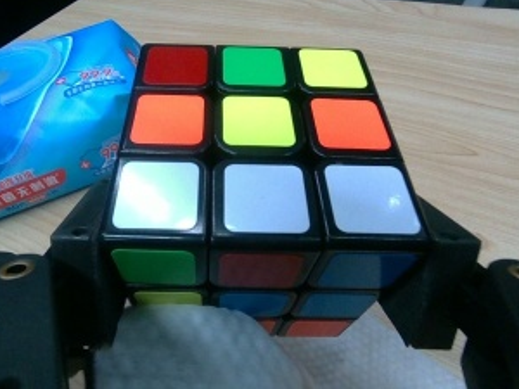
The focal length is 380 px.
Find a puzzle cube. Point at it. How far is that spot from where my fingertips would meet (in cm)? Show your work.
Where the fingertips would meet: at (236, 203), depth ≈ 11.2 cm
Puzzle cube: at (263, 199), depth ≈ 7.2 cm
Ahead = object depth − fingertip depth = 7.2 − 11.2 = -4.0 cm
Right of the fingertips ≈ 0.2 cm
Down from the fingertips ≈ -0.3 cm
Total distance = √(ahead² + right² + down²) = √((-4.0)² + 0.2² + (-0.3)²) = 4.0 cm
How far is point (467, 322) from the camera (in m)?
0.068
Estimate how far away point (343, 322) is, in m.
0.097
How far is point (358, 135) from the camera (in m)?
0.081
